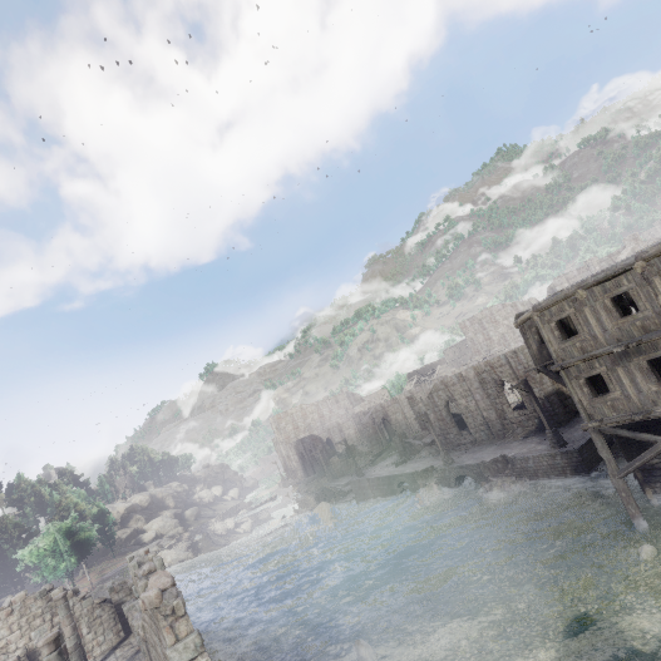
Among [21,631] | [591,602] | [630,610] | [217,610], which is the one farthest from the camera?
[217,610]

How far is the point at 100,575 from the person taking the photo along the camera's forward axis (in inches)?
2377

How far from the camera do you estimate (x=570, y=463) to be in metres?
24.7

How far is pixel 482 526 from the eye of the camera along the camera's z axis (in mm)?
24245

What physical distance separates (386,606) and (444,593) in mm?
3184

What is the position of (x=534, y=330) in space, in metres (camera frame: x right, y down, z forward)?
(10.77, 0.12, 21.71)

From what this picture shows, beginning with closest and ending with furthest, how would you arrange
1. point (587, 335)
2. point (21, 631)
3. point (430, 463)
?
point (587, 335) < point (21, 631) < point (430, 463)

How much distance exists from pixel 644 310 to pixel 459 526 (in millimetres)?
17066

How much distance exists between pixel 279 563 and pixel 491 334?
40.3 meters

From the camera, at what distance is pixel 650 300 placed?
15.7m

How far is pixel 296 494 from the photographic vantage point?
59.8 metres

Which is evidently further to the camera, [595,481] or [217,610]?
[217,610]

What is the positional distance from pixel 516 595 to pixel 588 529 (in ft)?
17.2

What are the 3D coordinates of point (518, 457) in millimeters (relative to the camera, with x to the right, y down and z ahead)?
(12780, 8783, 27535)

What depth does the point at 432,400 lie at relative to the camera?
135 ft

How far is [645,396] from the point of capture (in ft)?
53.6

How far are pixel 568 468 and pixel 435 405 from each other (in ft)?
54.0

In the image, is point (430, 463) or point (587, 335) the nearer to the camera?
point (587, 335)

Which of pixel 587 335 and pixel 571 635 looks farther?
pixel 587 335

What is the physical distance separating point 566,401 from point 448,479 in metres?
11.1

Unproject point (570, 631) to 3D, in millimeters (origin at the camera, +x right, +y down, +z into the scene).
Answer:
(8092, 10262, 13465)

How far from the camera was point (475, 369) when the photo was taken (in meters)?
35.8

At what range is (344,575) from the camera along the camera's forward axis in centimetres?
2634
